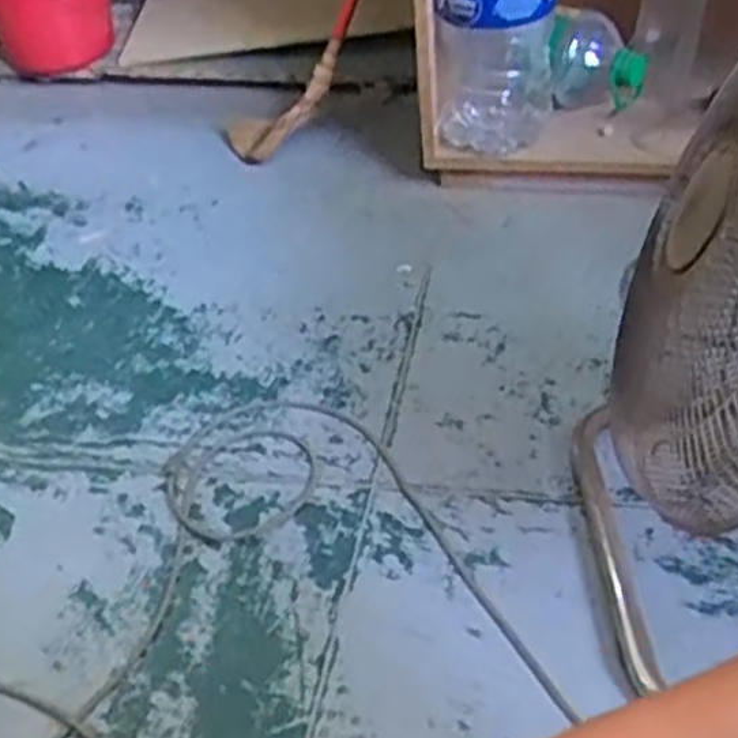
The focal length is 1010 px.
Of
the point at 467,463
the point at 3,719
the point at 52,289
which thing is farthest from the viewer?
the point at 52,289

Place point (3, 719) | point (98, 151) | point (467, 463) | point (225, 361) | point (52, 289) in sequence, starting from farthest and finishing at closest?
point (98, 151)
point (52, 289)
point (225, 361)
point (467, 463)
point (3, 719)

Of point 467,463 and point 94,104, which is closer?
point 467,463

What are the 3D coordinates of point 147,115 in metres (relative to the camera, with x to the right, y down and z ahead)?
(-0.405, -0.464, 1.860)

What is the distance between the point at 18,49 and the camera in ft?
6.506

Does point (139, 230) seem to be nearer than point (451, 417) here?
No

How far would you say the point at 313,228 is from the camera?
1.523m

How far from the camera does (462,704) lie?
2.951 ft

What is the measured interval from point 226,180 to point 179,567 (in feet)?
2.697

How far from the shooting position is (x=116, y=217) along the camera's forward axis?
64.22 inches

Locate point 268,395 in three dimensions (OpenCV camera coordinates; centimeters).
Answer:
(-12.5, 3.3, 126.0)

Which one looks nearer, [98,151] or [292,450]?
[292,450]

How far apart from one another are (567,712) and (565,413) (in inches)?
15.99

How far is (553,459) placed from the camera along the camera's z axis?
3.734 ft

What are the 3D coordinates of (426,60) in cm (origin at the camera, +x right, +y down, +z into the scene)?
(8.7, -46.4, 152.8)

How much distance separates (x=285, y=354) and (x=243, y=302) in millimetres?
136

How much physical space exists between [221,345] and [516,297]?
1.309 ft

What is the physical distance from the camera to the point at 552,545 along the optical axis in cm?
103.4

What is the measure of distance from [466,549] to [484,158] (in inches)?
30.18

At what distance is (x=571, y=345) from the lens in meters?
1.293

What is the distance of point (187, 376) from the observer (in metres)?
1.297

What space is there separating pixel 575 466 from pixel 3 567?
0.620m

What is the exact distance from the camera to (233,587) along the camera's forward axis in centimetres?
101.4
